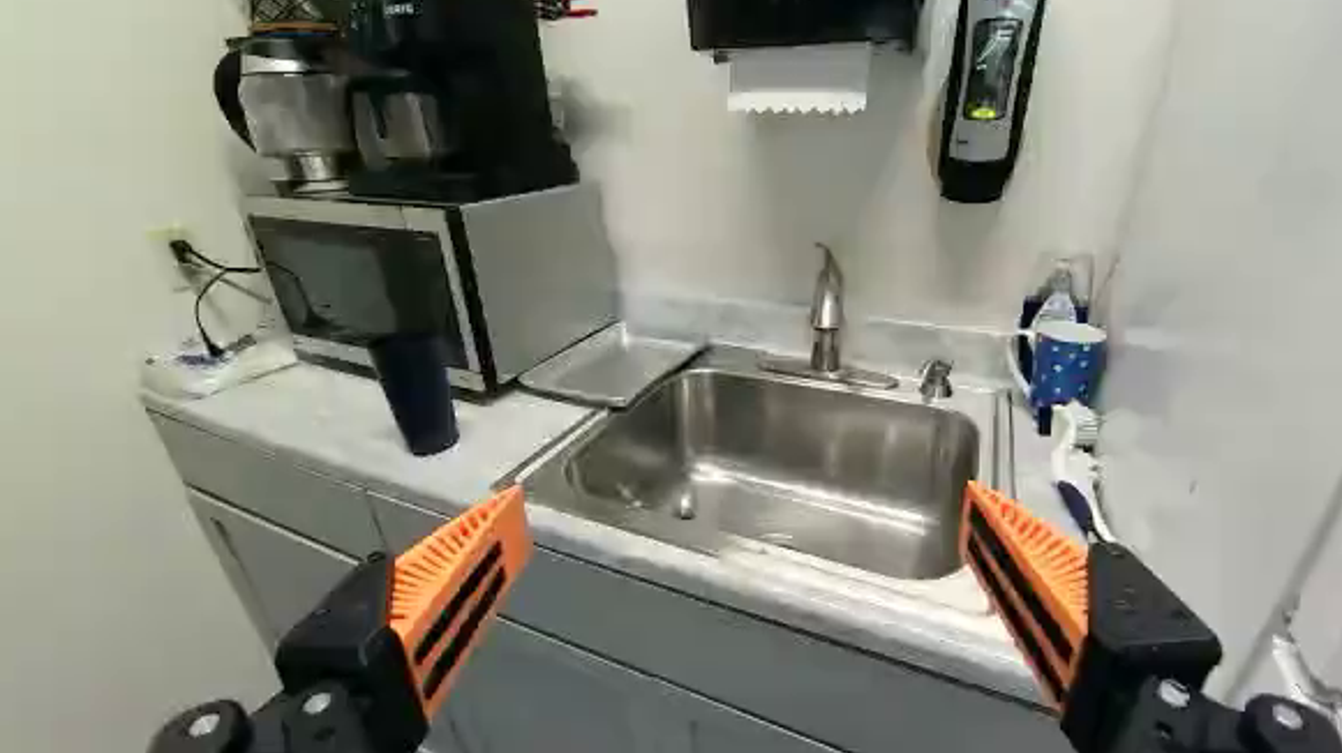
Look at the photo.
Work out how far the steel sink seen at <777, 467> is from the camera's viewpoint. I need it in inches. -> 38.5in
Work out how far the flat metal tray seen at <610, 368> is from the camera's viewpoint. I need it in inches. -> 38.5in
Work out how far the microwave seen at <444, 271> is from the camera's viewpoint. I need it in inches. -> 31.1in
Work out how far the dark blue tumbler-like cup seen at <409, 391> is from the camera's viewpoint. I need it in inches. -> 27.9in
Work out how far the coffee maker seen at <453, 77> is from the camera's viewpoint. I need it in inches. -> 31.8in
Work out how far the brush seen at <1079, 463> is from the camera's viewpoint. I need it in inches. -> 27.1in
